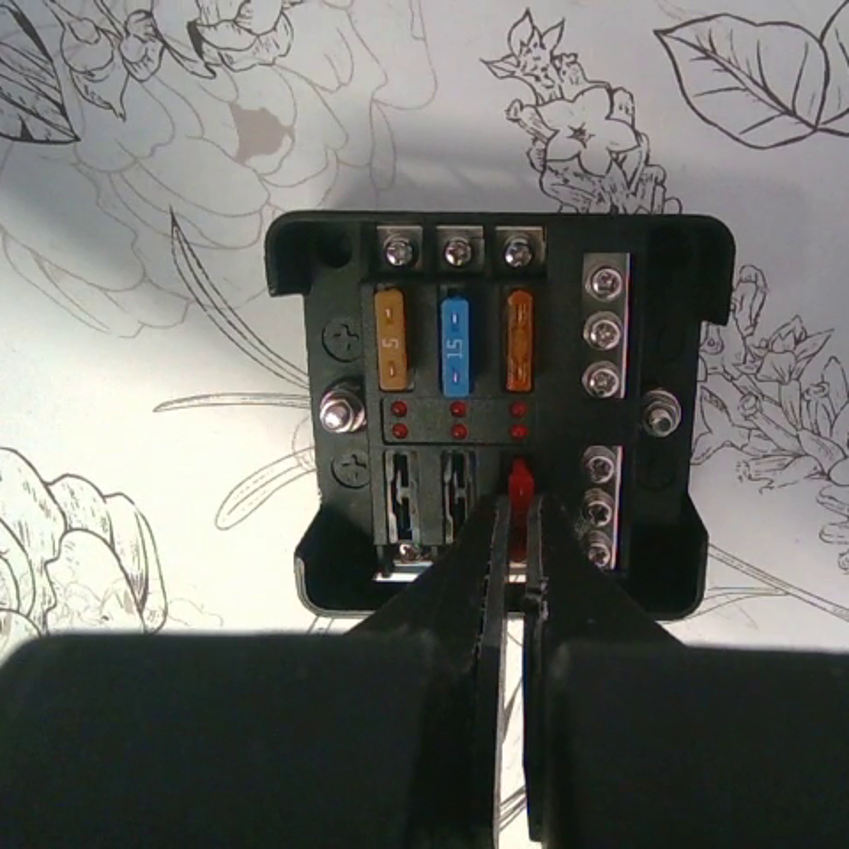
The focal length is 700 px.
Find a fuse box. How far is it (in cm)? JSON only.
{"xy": [494, 354], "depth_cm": 14.1}
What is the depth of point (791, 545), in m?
0.183
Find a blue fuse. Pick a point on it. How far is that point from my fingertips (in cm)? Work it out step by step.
Where the fingertips would meet: pixel (498, 513), depth ≈ 14.9 cm
Blue fuse: pixel (455, 308), depth ≈ 13.3 cm
Ahead = object depth − fingertip depth = 13.3 − 14.9 = -1.6 cm
Right of the fingertips ≈ -0.8 cm
Down from the fingertips ≈ -4.1 cm
Total distance = √(ahead² + right² + down²) = √((-1.6)² + (-0.8)² + (-4.1)²) = 4.5 cm
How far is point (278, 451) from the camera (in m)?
0.175
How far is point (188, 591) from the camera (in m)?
0.187
